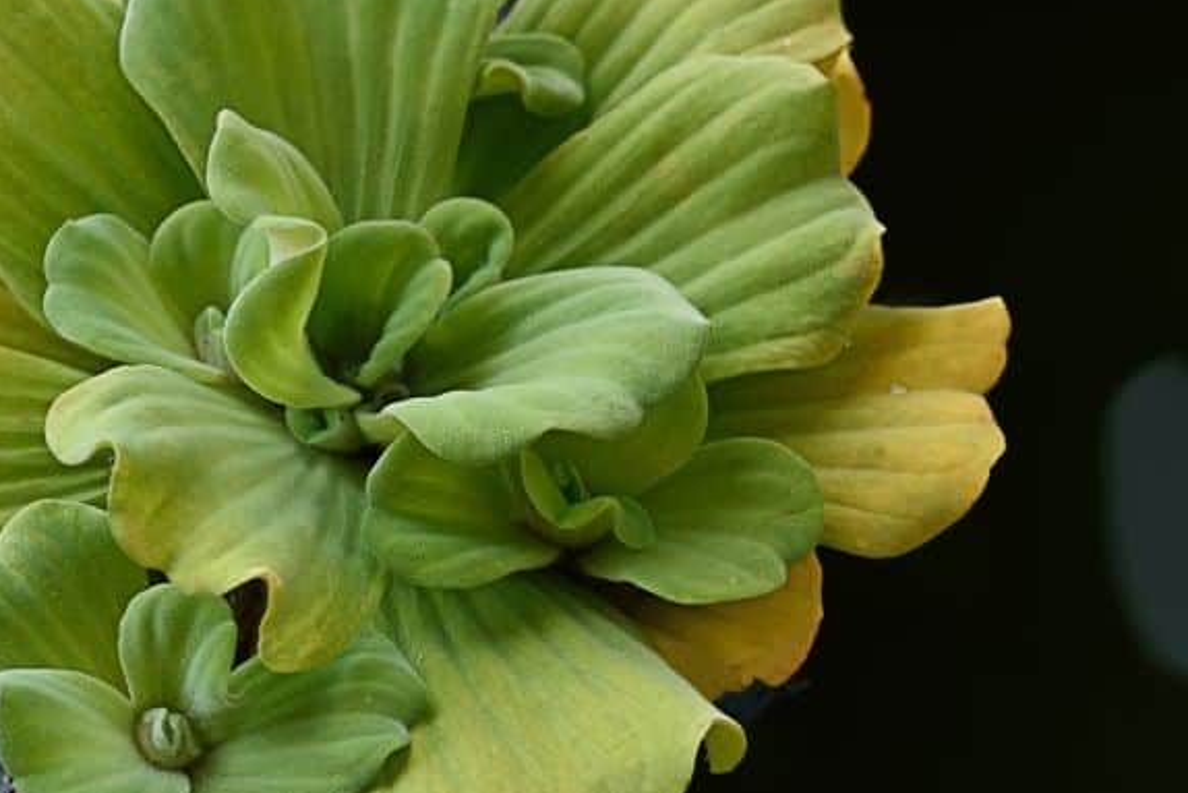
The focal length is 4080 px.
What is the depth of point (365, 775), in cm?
41.6
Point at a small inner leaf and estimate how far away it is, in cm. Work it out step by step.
Position in the image: (282, 328)
Edge pixels: (276, 220), (290, 404)
Size in the image = √((290 - 276)² + (404 - 220)²) = 185 px
Real size ≈ 1.9 cm
Depth = focal length × real size / size in the image = 4080 × 1.9 / 185 = 41.9 cm
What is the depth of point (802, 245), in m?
0.434
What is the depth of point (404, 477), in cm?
42.2
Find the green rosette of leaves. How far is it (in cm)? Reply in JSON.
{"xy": [332, 344], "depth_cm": 43.3}
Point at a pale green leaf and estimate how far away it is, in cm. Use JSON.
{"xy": [3, 92], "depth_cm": 43.3}
